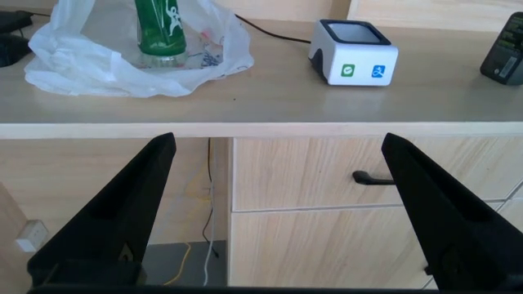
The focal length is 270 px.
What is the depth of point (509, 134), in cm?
35.9
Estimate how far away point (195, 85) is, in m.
0.286
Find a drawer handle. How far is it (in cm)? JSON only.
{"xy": [372, 178], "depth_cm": 36.8}
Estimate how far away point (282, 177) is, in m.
0.361
